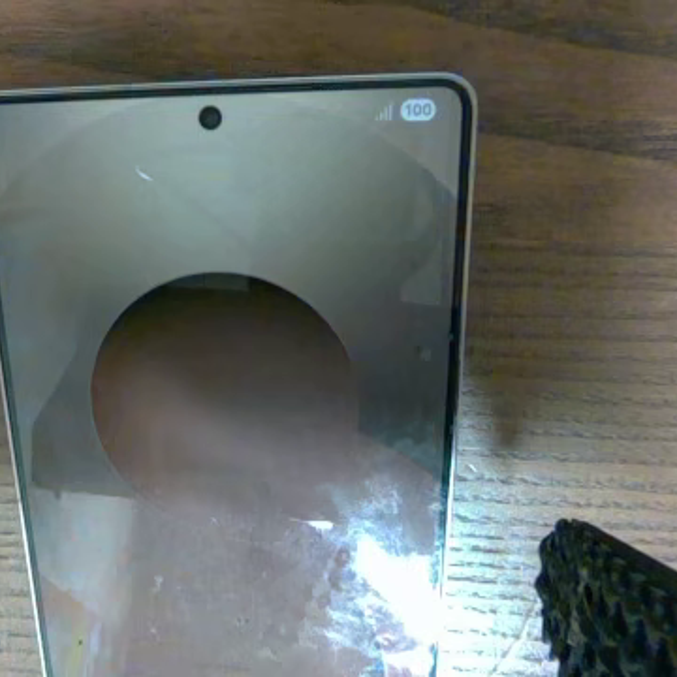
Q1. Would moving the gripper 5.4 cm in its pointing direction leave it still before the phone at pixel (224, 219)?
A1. No.

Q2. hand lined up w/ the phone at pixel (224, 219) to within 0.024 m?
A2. No.

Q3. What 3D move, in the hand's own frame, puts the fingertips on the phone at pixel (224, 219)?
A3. Left 0.4 cm, up 4.5 cm, forward 3.1 cm.

